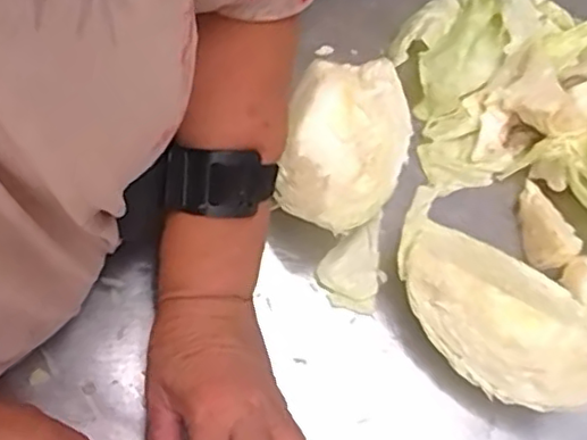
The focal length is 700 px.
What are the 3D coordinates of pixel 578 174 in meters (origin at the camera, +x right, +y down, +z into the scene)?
(0.181, -0.029, 0.487)

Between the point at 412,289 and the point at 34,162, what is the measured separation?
0.884 ft

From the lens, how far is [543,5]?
0.567 metres

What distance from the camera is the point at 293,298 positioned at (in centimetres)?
45.7

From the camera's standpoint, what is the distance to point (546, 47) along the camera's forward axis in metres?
0.539

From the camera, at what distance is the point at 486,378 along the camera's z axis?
0.425 m

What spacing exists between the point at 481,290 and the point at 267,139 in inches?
5.90

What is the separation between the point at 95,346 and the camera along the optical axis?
0.424m

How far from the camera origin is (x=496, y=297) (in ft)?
1.361

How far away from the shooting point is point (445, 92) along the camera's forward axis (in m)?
0.505

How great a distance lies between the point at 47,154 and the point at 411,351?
30.4 cm

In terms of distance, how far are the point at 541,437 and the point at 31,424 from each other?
0.998 ft

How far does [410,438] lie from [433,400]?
2.8 centimetres

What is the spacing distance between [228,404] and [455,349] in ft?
0.482

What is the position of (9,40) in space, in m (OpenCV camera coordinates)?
(-0.076, -0.048, 0.178)

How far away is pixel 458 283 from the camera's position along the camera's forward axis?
417mm

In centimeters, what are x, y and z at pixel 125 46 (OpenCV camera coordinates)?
(-5.3, -5.4, 21.3)

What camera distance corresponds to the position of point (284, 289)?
18.02 inches
